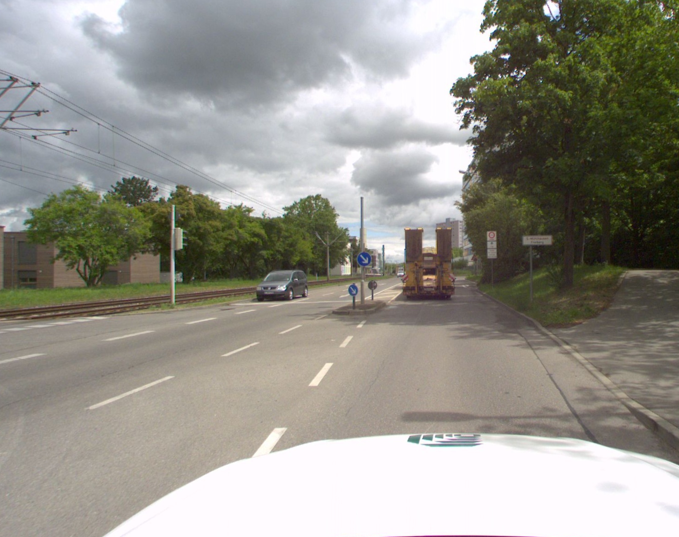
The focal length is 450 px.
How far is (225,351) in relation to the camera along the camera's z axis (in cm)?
929

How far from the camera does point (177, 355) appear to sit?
912 centimetres

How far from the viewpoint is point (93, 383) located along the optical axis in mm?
7195

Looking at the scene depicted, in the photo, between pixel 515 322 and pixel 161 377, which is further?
pixel 515 322

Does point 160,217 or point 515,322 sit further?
point 160,217

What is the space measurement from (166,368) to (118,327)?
23.3 ft

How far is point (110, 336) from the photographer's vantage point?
1226 centimetres

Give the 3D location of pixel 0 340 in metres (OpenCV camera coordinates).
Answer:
(-7.21, 1.57, 11.84)

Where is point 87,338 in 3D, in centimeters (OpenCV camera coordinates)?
(-568, 161, 1212)

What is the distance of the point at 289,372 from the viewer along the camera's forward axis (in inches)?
275

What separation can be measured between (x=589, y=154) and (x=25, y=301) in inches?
996

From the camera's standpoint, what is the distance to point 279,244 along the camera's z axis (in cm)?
6240

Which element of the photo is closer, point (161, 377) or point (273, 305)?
point (161, 377)

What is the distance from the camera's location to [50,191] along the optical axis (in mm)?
33570

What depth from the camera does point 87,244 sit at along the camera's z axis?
33039 mm

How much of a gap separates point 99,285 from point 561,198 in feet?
110

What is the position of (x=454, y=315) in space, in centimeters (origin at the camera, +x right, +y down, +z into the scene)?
(369, 148, 1372)

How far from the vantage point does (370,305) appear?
56.5ft

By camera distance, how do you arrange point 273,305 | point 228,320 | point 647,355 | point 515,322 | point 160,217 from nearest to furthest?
point 647,355 → point 515,322 → point 228,320 → point 273,305 → point 160,217

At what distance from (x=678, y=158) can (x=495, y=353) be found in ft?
65.2

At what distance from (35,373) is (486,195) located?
30.4 m

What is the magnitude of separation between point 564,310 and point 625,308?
5.29 ft

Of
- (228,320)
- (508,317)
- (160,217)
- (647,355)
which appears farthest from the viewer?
(160,217)
